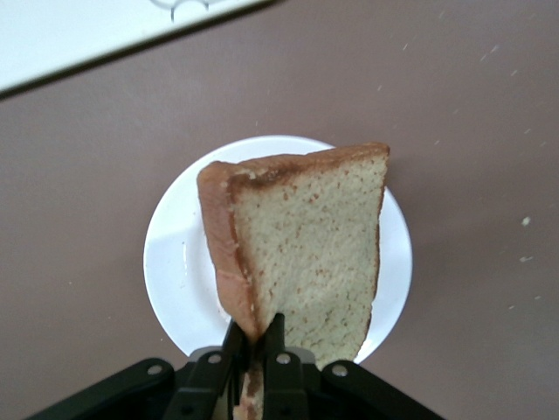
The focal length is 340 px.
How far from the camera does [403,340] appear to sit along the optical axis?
1.088 feet

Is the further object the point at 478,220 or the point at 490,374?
the point at 490,374

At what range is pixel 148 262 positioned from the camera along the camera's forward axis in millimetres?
289

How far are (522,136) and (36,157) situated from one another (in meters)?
0.431

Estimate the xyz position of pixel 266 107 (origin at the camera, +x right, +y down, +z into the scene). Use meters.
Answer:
(-0.013, -0.089, 0.290)

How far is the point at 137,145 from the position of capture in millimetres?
297

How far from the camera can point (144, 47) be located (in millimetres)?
281

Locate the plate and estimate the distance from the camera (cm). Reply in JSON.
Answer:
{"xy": [180, 262], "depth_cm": 29.7}

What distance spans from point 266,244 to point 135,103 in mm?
218

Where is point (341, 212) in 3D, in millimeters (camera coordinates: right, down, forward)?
(33, 0, 183)

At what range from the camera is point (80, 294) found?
32.5 cm

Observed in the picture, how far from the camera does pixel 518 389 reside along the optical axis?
0.340m

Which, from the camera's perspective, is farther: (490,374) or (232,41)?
(490,374)

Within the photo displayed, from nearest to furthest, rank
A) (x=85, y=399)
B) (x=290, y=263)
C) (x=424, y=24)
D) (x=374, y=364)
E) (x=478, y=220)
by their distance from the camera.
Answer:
(x=85, y=399)
(x=290, y=263)
(x=424, y=24)
(x=478, y=220)
(x=374, y=364)

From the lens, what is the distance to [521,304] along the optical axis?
323mm

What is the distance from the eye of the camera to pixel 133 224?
1.020 ft

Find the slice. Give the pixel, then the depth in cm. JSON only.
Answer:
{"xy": [305, 249], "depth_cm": 16.4}

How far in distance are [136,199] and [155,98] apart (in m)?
0.091

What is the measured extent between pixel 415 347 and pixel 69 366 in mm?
349
